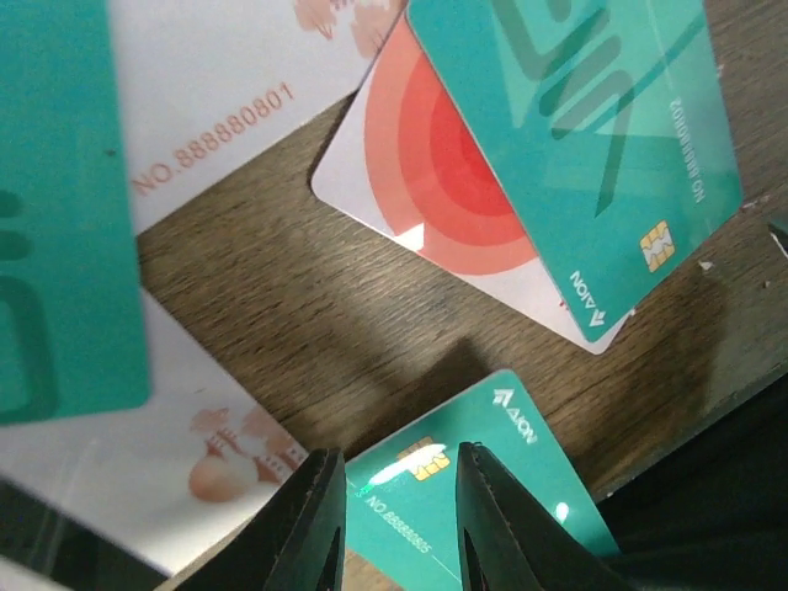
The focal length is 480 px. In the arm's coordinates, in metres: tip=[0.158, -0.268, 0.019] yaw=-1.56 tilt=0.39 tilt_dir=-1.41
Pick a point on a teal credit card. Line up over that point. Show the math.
Teal credit card: pixel (589, 104)
Where the gripper would land: (388, 453)
Gap right in the image ≈ 0.043 m
Gap up in the image ≈ 0.068 m
Image right, in the arm's axes = (cos(yaw), sin(yaw)) = (cos(-1.56), sin(-1.56)) = (0.011, -1.000)
Image up, in the arm's axes = (-sin(yaw), cos(yaw)) = (1.000, 0.011)
Move = gap right × image right + gap up × image up = 0.043 × (0.011, -1.000) + 0.068 × (1.000, 0.011) = (0.068, -0.042) m
New position = tip + move = (0.158, -0.268) + (0.068, -0.042) = (0.226, -0.310) m
Length of the move = √(0.068² + (-0.042)²) = 0.080 m
Already lined up (within 0.02 m)? 0.080 ≥ 0.02, so no
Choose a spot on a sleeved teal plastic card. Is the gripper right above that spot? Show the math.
Sleeved teal plastic card: pixel (72, 333)
Where the gripper would land: (388, 453)
Gap right in the image ≈ -0.050 m
Gap up in the image ≈ 0.037 m
Image right, in the arm's axes = (cos(yaw), sin(yaw)) = (cos(-1.56), sin(-1.56)) = (0.011, -1.000)
Image up, in the arm's axes = (-sin(yaw), cos(yaw)) = (1.000, 0.011)
Move = gap right × image right + gap up × image up = -0.050 × (0.011, -1.000) + 0.037 × (1.000, 0.011) = (0.036, 0.050) m
New position = tip + move = (0.158, -0.268) + (0.036, 0.050) = (0.194, -0.218) m
Length of the move = √(0.036² + 0.050²) = 0.062 m
Lined up (within 0.02 m)? 0.062 ≥ 0.02, so no
